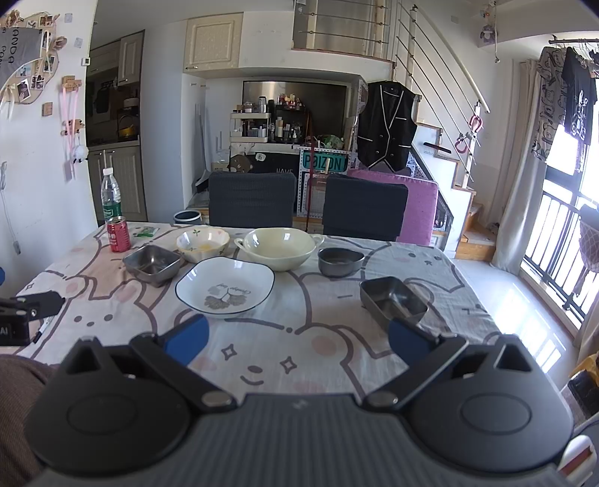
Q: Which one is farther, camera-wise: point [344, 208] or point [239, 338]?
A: point [344, 208]
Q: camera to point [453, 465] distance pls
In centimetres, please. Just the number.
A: 3
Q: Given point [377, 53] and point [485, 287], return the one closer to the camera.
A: point [377, 53]
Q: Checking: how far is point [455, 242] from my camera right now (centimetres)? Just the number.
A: 241
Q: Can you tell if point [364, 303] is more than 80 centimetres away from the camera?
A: no
